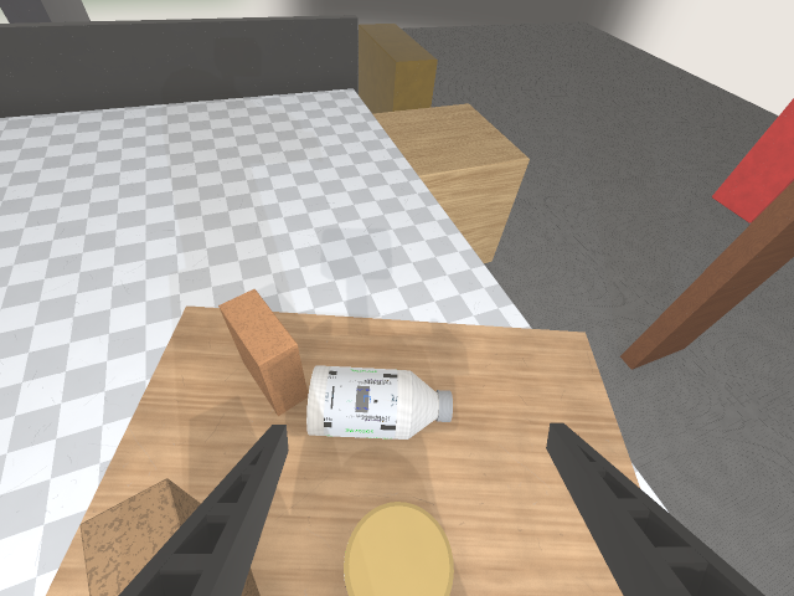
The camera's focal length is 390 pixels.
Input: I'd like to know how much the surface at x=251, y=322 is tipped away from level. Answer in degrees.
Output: 0°
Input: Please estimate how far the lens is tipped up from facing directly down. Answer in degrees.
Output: 40°
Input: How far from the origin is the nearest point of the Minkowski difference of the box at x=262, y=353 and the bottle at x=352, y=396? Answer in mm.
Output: 10 millimetres
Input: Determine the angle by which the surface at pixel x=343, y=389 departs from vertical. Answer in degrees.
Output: 84°
